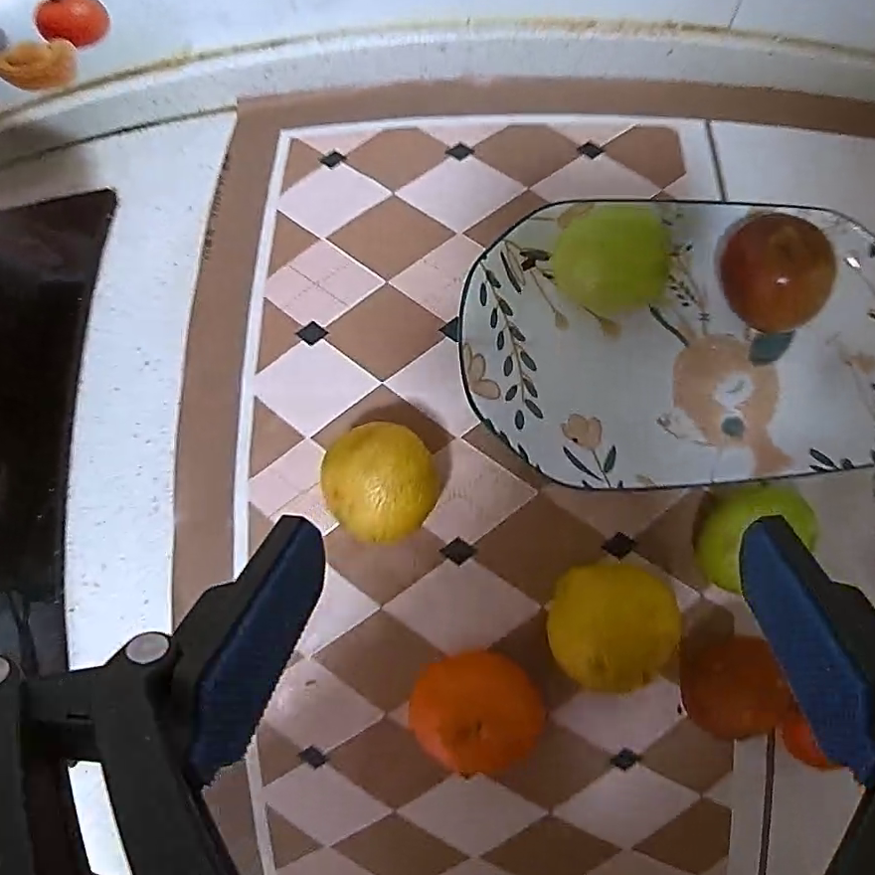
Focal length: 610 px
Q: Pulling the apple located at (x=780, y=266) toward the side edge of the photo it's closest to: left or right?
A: right
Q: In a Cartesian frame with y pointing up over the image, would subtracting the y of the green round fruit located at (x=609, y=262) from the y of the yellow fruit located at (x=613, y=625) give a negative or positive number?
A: negative
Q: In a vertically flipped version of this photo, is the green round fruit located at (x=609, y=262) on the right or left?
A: right
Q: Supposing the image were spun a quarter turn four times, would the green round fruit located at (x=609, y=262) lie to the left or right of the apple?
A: left
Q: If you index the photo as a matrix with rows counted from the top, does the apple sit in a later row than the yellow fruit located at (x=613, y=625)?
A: no
